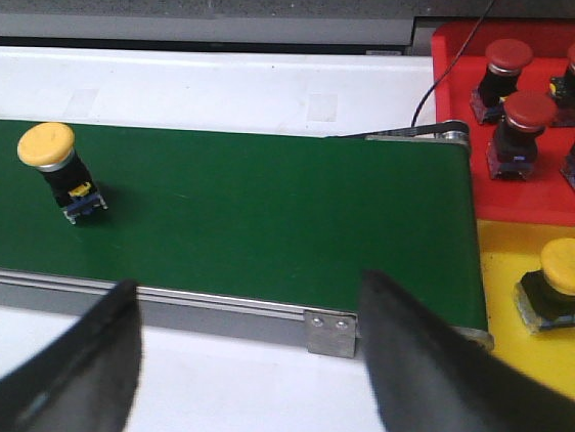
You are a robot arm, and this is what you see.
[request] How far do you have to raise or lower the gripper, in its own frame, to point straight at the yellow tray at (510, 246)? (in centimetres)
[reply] down by 12.1 centimetres
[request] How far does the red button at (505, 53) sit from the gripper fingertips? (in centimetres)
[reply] 41.2 centimetres
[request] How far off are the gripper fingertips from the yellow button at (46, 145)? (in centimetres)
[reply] 25.8 centimetres
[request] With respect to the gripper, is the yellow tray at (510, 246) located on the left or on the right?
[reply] right
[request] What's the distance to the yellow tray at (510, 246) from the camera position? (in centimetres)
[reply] 39.8 centimetres
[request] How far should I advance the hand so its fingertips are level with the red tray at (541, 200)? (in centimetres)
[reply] 29.7 centimetres
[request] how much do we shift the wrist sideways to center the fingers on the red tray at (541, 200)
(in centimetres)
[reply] right by 24.5 centimetres
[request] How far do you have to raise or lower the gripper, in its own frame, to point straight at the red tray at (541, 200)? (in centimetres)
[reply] down by 9.8 centimetres
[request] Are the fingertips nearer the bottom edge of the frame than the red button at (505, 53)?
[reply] yes
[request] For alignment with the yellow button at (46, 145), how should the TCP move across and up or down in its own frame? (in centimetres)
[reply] left by 13.4 centimetres, down by 2.7 centimetres
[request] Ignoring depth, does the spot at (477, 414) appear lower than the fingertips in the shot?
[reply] yes
